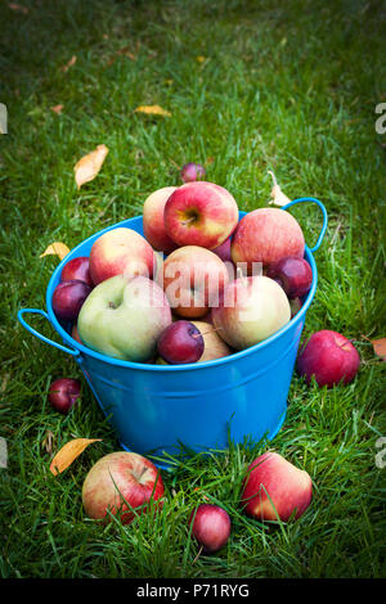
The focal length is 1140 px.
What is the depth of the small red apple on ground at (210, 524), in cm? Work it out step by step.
Edges: (210, 504), (210, 552)
Physical size ≈ 4.3 cm
Size in the image = 552 - 504 = 48 px
Distance = focal length · physical size / size in the image = 1140 · 4.3 / 48 = 102.1 cm
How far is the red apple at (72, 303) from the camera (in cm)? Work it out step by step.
Edges: (71, 280), (71, 321)
Physical size ≈ 3.8 cm
Size in the image = 321 - 280 = 41 px
Distance = focal length · physical size / size in the image = 1140 · 3.8 / 41 = 105.7 cm
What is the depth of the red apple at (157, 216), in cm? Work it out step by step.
Edges: (167, 186), (165, 253)
Physical size ≈ 6.6 cm
Size in the image = √((167 - 165)² + (253 - 186)²) = 67 px
Distance = focal length · physical size / size in the image = 1140 · 6.6 / 67 = 112.3 cm
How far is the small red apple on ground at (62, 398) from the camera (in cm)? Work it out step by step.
Edges: (64, 377), (64, 414)
Physical size ≈ 3.6 cm
Size in the image = 414 - 377 = 37 px
Distance = focal length · physical size / size in the image = 1140 · 3.6 / 37 = 110.9 cm
